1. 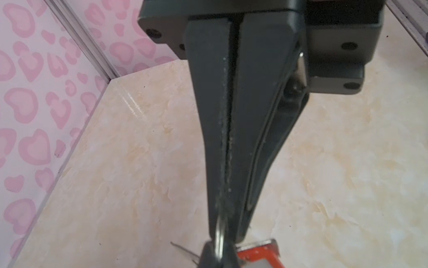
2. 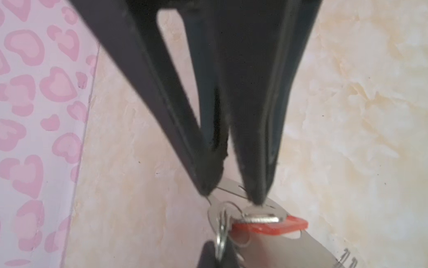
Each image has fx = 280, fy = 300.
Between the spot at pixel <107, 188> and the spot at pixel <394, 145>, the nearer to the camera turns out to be the spot at pixel <394, 145>.
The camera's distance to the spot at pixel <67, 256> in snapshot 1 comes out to 0.458 m.
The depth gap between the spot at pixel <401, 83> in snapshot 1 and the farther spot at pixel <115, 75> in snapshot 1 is 0.411 m.
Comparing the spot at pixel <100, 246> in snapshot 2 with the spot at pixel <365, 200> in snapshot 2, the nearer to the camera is the spot at pixel <365, 200> in snapshot 2.
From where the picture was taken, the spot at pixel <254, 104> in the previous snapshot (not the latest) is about 0.098 m away.
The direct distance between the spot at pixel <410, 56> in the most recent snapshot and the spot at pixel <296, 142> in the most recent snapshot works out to 0.136 m.
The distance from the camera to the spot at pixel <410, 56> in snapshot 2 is 0.260 m.
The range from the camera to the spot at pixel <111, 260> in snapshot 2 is 0.433 m.
